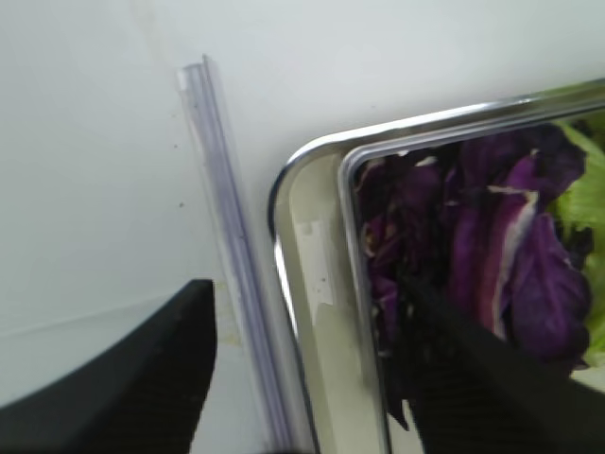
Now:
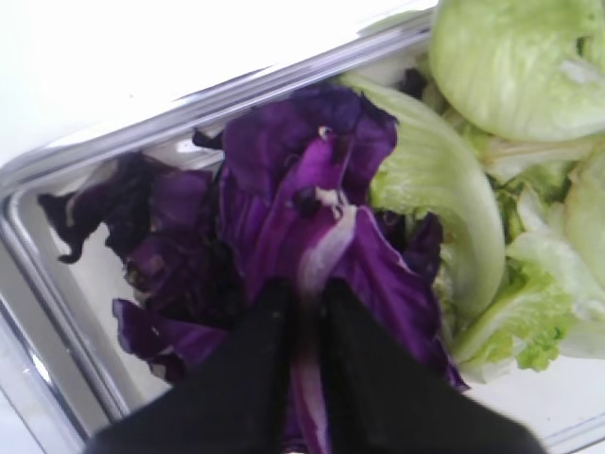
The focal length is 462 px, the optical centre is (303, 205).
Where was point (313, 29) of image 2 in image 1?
[511, 79]
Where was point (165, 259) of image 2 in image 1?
[398, 228]
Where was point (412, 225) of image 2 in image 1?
[569, 236]
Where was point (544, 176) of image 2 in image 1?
out of view
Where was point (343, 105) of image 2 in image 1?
[550, 136]
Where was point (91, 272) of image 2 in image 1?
[309, 233]
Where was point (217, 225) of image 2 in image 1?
[440, 210]
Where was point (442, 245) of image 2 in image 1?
[590, 255]
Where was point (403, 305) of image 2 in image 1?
[561, 292]
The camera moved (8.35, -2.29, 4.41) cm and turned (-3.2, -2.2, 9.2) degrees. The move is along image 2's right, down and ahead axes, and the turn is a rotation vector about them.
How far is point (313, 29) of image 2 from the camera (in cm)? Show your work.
In image 1: (511, 79)
Lens distortion: small
With the camera's turn undone = (511, 79) rotated by (3.2, 2.2, -9.2) degrees = (511, 14)
Shift in x = 511 - 313 = 198 px
Pixels from centre = 511 - 303 = 208 px
Depth = (focal length * move right - pixels from centre * move ahead) / shift = (462 * 8.35 - 208 * 4.41) / 198 = (3857.7 - 917.28) / 198 = 2940.42 / 198 = 14.9 cm
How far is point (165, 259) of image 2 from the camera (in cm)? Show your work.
In image 1: (398, 228)
Lens distortion: small
With the camera's turn undone = (398, 228) rotated by (3.2, 2.2, -9.2) degrees = (417, 185)
Shift in x = 417 - 165 = 252 px
Pixels from centre = 417 - 303 = 114 px
Depth = (focal length * move right - pixels from centre * move ahead) / shift = (462 * 8.35 - 114 * 4.41) / 252 = (3857.7 - 502.74) / 252 = 3354.96 / 252 = 13.3 cm
